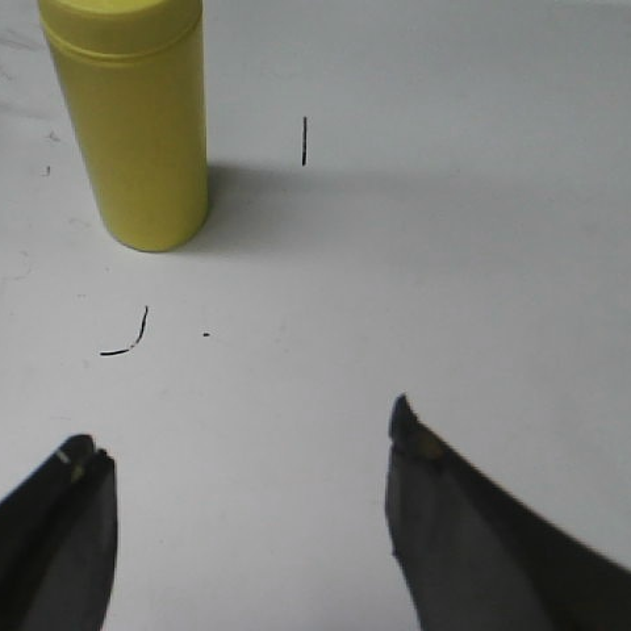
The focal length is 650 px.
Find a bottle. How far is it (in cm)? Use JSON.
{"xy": [126, 55], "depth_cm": 24.0}
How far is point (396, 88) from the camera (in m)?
0.43
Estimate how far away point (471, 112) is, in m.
0.42
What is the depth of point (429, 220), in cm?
38.1
